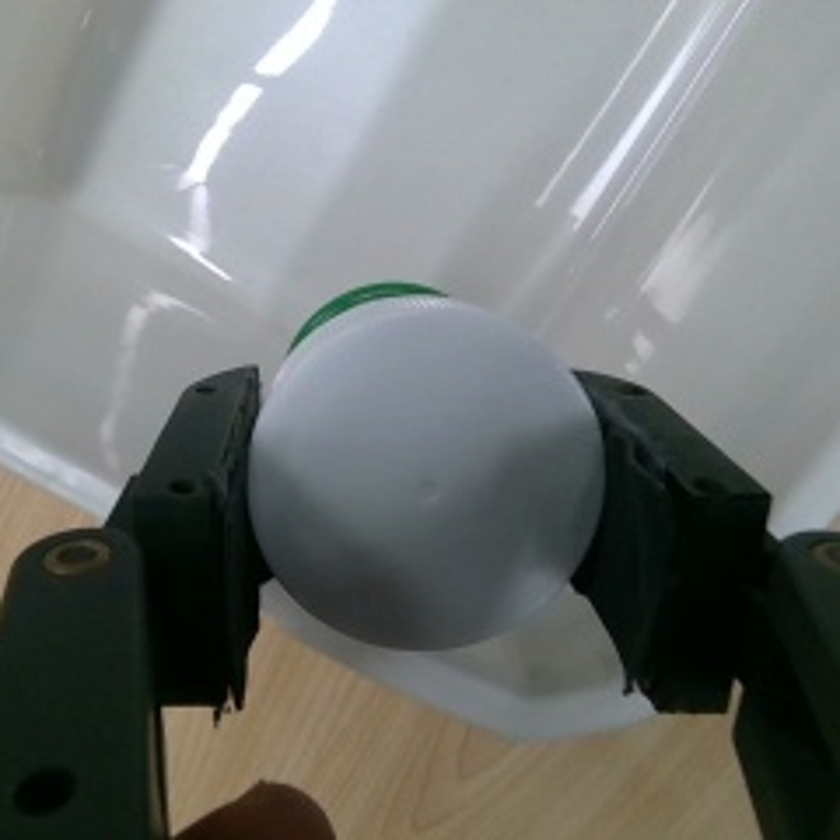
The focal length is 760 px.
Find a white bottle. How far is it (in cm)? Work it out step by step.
Pixel: (425, 456)
Opposite edges: (265, 547), (603, 486)
Span in pixels = √((603 − 265)² + (547 − 486)²) = 343 px
Real span ≈ 4.1 cm
Depth = focal length × real span / span in pixels = 760 × 4.1 / 343 = 9.1 cm
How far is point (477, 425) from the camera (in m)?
0.09
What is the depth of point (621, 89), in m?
0.20
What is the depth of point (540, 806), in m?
0.26
